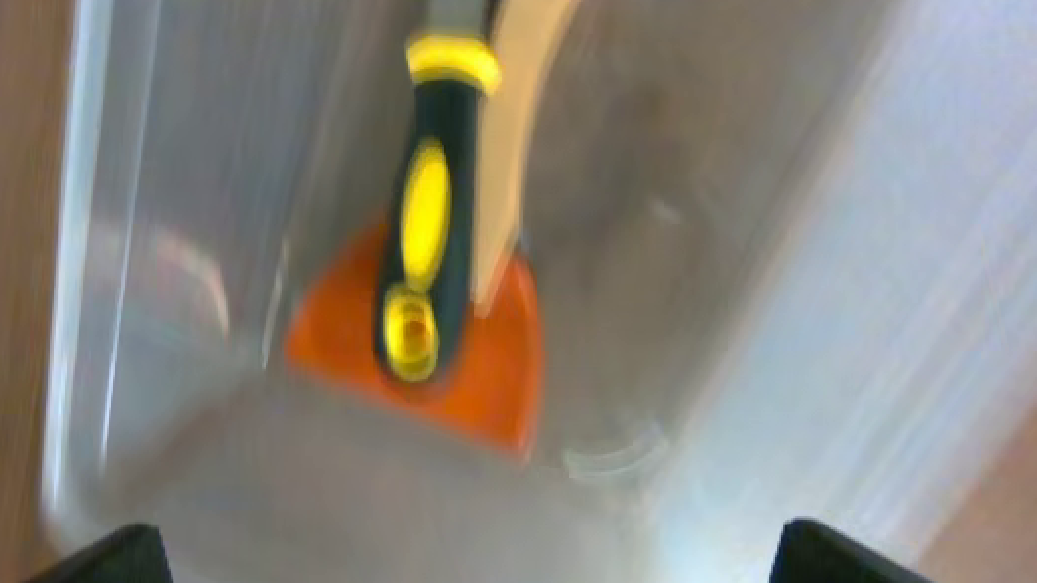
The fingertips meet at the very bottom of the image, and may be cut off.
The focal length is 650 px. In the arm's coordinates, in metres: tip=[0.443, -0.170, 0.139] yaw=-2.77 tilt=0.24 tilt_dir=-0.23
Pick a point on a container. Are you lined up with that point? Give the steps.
Container: at (815, 244)
Going straight down, the gripper lands at: (553, 297)
Error right in the image ≈ 0.085 m
Error up in the image ≈ 0.023 m
Image right, in the arm's axes = (cos(yaw), sin(yaw)) = (cos(-2.77), sin(-2.77)) = (-0.932, -0.363)
Image up, in the arm's axes = (-sin(yaw), cos(yaw)) = (0.363, -0.932)
Move = error right * image right + error up * image up = 0.085 * (-0.932, -0.363) + 0.023 * (0.363, -0.932) = (-0.071, -0.052) m
New position = tip + move = (0.443, -0.170) + (-0.071, -0.052) = (0.372, -0.222) m
Distance to move = sqrt((-0.071)^2 + (-0.052)^2) = 0.088 m
Lined up (within 0.02 m)? 0.088 >= 0.02, so no
